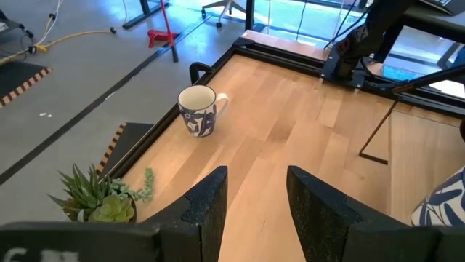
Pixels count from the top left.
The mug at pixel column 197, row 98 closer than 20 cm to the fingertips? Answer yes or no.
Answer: No.
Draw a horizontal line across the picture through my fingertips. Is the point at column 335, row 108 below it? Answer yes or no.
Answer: No.
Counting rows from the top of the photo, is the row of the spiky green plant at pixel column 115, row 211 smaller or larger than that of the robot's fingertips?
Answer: The row number is larger for the spiky green plant at pixel column 115, row 211.
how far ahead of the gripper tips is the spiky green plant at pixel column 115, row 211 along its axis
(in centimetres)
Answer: The spiky green plant at pixel column 115, row 211: 22.7 cm.
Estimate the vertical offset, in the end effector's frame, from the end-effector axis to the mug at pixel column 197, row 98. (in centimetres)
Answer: For the arm to point straight at the mug at pixel column 197, row 98, its up/down shift in the gripper frame is 5.4 cm down.
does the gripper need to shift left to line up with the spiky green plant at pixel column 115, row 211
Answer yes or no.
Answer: Yes.
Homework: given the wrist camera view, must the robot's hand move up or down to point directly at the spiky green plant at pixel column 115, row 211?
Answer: Head down to aim at the spiky green plant at pixel column 115, row 211.
